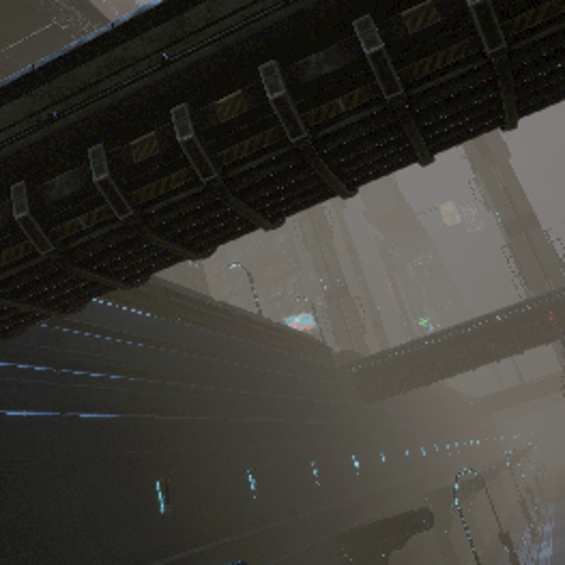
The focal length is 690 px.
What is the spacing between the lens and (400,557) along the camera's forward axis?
112 feet

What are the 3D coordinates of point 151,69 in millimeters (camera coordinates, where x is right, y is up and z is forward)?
(-1816, 2976, 9159)

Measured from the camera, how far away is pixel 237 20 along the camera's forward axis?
9.01m

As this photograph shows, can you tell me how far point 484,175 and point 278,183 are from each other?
41.2m

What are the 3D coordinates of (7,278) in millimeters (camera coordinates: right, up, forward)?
(-4155, 137, 10448)

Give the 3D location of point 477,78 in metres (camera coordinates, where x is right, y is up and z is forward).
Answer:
(2.48, 2.62, 8.44)

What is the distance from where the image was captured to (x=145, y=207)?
31.5 ft

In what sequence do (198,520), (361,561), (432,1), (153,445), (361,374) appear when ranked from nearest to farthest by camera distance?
1. (432,1)
2. (153,445)
3. (198,520)
4. (361,561)
5. (361,374)

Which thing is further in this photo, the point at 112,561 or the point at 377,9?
the point at 112,561

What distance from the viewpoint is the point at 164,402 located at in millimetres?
18517

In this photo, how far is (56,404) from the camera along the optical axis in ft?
47.6

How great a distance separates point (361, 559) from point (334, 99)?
21531 mm

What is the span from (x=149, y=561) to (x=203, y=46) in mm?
12108

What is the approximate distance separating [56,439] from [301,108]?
29.2 feet

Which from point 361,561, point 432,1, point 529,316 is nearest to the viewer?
point 432,1

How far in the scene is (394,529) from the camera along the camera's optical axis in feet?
85.9

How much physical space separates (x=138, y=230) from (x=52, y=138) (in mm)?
1776

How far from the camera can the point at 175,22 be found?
28.5 ft

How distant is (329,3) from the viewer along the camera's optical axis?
8308 millimetres

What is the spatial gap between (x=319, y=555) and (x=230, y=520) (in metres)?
5.89

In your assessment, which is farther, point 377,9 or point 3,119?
point 3,119

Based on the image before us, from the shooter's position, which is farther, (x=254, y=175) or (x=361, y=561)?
(x=361, y=561)

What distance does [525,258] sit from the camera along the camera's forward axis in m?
45.8
